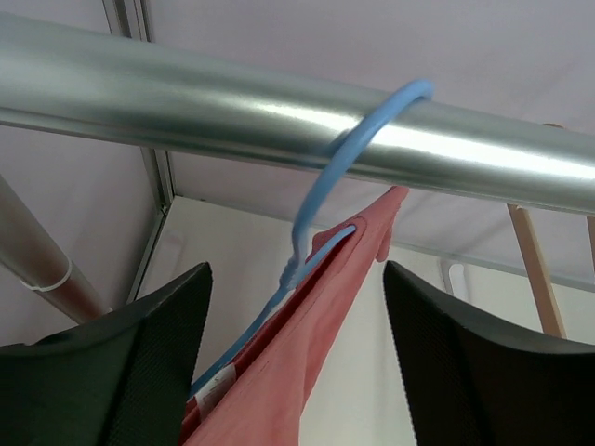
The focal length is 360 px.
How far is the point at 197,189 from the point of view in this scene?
2.007 ft

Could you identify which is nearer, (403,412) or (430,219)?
(403,412)

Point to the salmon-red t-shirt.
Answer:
(279, 381)

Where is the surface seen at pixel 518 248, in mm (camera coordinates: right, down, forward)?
(394, 41, 653)

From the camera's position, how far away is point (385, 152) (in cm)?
7.2

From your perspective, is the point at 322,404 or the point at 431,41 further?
the point at 322,404

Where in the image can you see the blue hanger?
(329, 169)

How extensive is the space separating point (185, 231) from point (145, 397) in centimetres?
53.4

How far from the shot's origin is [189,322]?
0.119 m

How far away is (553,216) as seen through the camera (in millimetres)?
556

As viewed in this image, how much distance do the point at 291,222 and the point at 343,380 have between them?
0.900ft

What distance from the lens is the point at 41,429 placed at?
0.057 m

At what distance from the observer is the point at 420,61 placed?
358 millimetres

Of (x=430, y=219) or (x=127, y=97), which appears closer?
(x=127, y=97)

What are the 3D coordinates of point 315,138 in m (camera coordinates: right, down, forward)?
(0.003, -0.016, 0.068)

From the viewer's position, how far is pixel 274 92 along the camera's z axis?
0.213 ft

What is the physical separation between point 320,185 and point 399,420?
571 millimetres

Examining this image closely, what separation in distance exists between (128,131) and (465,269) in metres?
0.716

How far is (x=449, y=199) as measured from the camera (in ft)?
1.806
